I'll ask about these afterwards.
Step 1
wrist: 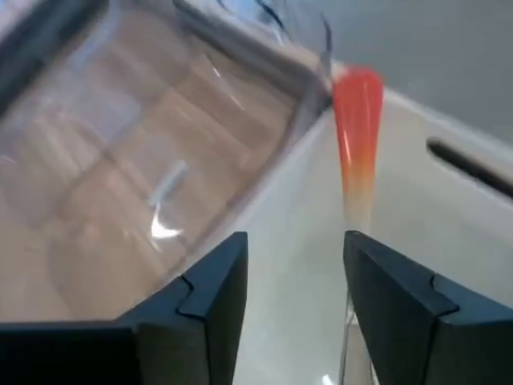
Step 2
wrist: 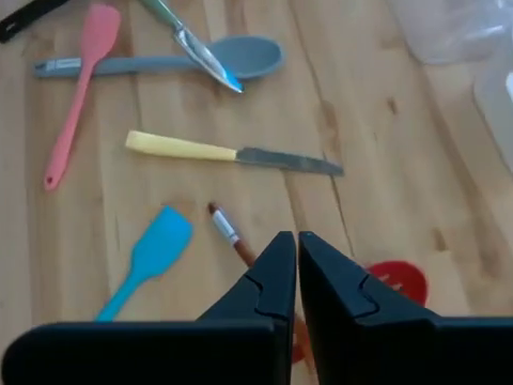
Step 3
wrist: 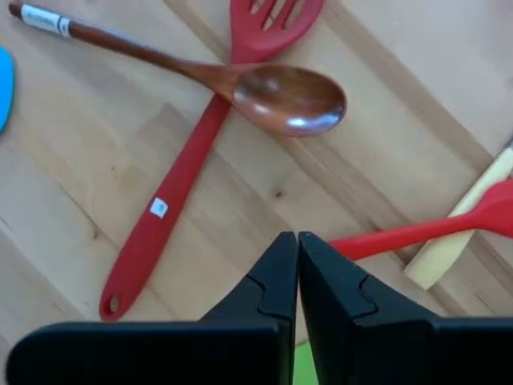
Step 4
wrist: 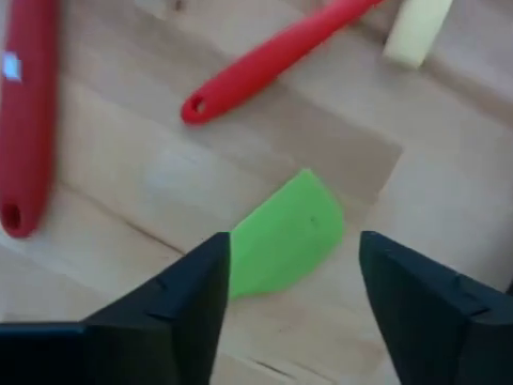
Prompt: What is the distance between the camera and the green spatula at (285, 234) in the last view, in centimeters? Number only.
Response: 17.0

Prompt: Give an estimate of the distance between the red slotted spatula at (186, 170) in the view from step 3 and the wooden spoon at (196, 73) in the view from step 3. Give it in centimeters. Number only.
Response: 5.9

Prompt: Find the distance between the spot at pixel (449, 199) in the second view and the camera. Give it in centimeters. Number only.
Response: 32.5

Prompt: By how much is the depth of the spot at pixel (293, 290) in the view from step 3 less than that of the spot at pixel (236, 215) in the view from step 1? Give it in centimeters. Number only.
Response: 18.8

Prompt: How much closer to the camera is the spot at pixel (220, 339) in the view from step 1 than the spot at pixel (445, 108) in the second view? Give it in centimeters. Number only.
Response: 28.3

